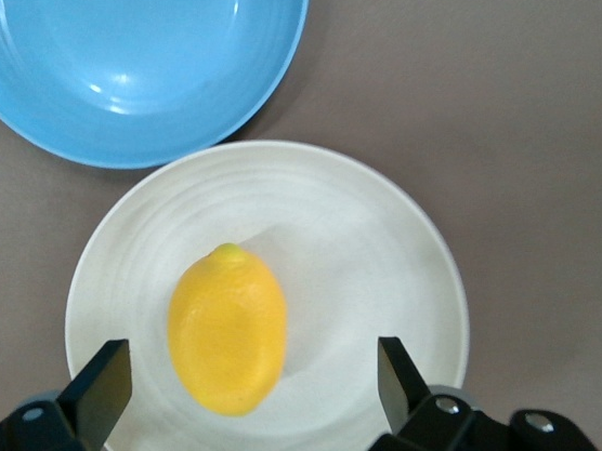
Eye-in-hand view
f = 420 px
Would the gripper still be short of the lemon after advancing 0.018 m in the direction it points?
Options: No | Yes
Yes
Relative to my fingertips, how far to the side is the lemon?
Left 0.015 m.
